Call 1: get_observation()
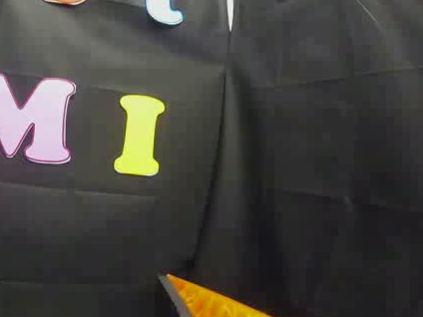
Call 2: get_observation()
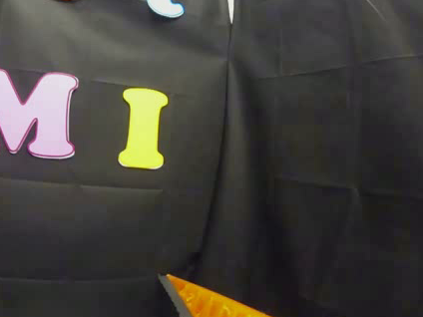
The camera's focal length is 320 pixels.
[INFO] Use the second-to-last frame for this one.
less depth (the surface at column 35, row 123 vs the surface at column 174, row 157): The surface at column 35, row 123.
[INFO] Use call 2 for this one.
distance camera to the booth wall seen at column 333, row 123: 95.5 centimetres.
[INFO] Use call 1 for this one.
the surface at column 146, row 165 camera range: 110.4 centimetres.
